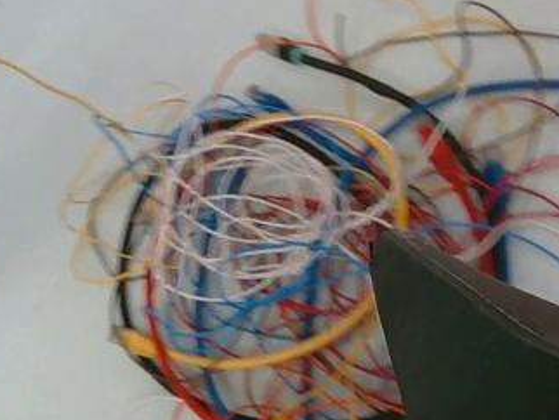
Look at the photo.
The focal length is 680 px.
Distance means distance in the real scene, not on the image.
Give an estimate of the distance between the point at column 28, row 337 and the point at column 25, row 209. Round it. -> 11 cm
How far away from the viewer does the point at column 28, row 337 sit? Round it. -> 48 cm
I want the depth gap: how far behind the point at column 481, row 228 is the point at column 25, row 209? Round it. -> 12 cm
